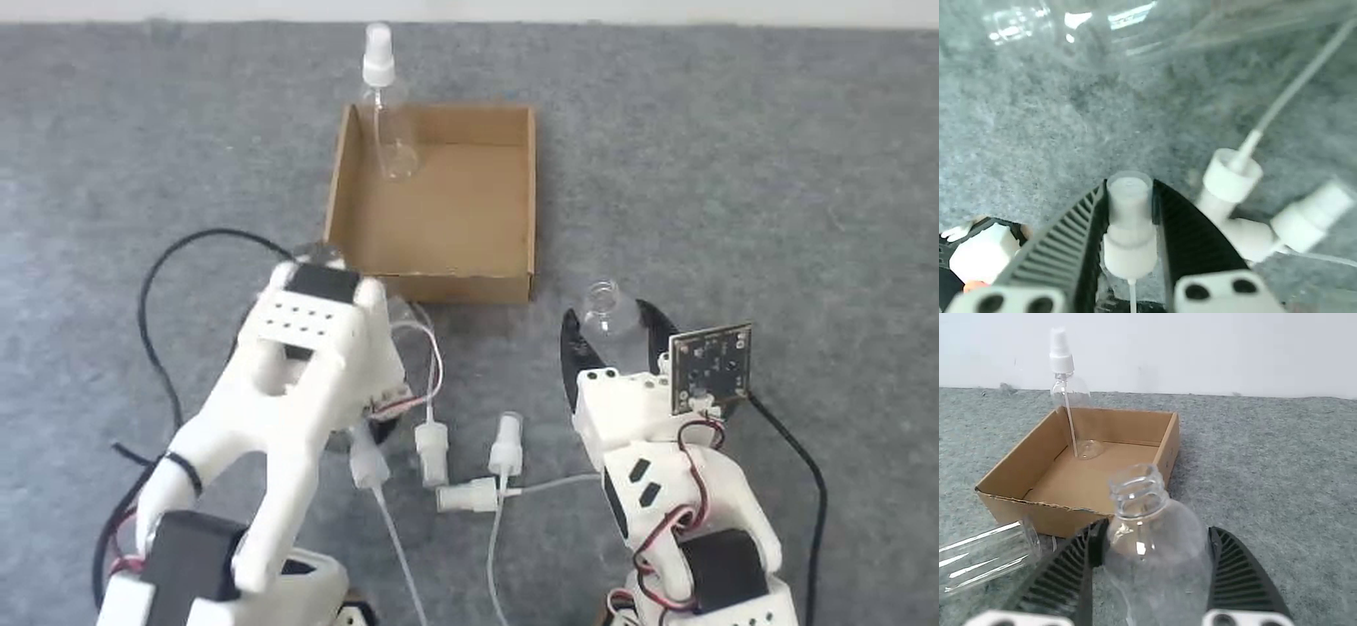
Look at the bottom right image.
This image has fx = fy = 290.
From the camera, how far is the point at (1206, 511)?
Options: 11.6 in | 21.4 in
11.6 in
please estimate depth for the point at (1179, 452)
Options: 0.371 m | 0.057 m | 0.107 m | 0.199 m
0.371 m
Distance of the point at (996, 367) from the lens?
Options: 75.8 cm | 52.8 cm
52.8 cm
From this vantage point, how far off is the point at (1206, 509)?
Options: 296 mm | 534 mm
296 mm
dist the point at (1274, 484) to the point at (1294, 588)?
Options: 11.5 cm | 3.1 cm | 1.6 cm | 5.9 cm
11.5 cm
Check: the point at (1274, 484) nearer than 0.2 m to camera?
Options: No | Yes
No
